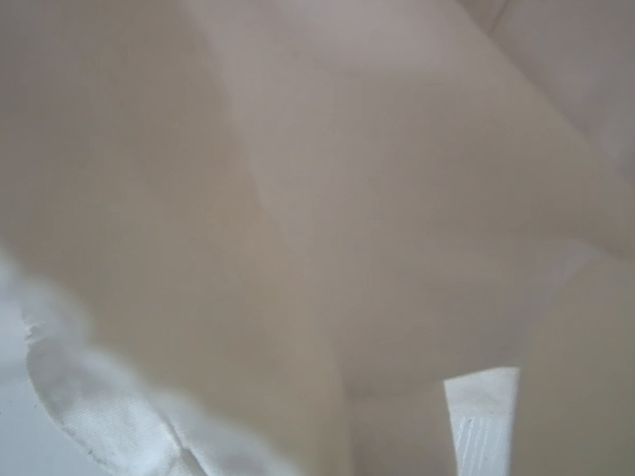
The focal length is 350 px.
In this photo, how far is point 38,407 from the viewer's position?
28.5 cm

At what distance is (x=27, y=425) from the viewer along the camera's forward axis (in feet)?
0.954

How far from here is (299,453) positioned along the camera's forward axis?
6.64 inches

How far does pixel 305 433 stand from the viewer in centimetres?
18.7

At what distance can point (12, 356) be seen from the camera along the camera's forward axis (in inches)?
11.23

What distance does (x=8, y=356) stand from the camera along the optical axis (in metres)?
0.286

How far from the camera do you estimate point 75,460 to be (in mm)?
281

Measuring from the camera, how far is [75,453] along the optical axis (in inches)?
11.04
